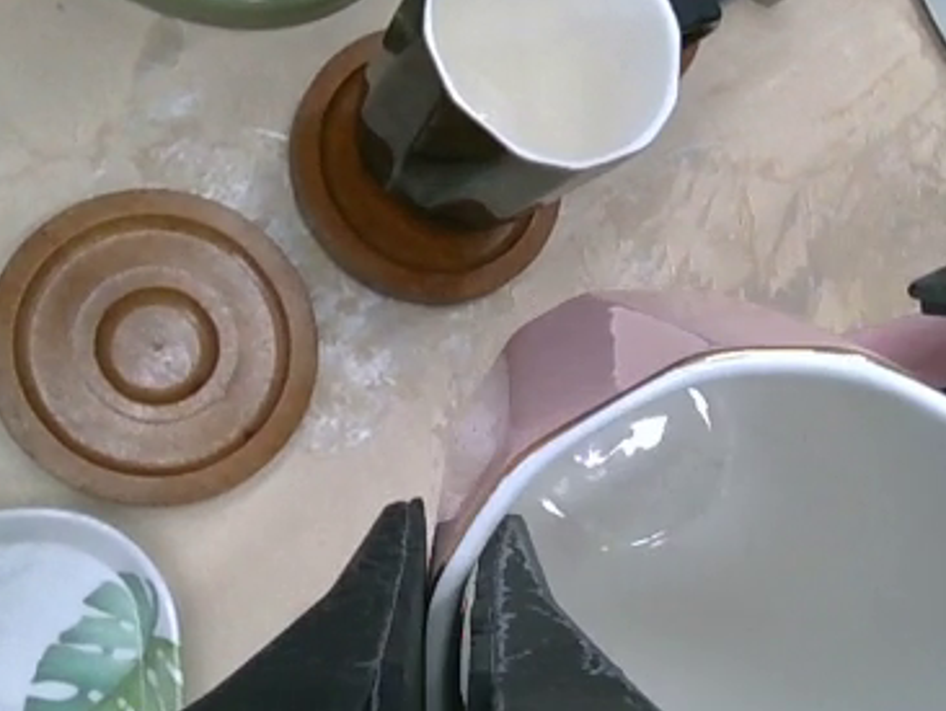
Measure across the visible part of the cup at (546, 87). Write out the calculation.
Actual span ~ 8.1 cm
Opposite edges: (404, 2), (646, 147)
Span in the image = sqrt((646 - 404)**2 + (147 - 2)**2) = 282 px
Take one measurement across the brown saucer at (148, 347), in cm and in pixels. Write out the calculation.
Actual span ~ 10.6 cm
Opposite edges: (149, 192), (149, 502)
Span in the image = 502 - 192 = 310 px
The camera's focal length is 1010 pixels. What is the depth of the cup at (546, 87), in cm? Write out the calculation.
Distance = focal length * actual span / span in the image = 1010 * 8.1 / 282 = 29.0 cm
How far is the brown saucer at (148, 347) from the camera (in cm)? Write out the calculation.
Distance = focal length * actual span / span in the image = 1010 * 10.6 / 310 = 34.5 cm
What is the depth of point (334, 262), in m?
0.38
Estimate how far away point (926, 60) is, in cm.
51.8
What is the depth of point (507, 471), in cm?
11.7
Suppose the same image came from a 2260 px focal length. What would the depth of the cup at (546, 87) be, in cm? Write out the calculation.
Distance = focal length * actual span / span in the image = 2260 * 8.1 / 282 = 64.9 cm
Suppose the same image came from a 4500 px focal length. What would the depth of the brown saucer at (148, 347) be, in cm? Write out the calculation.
Distance = focal length * actual span / span in the image = 4500 * 10.6 / 310 = 153.9 cm
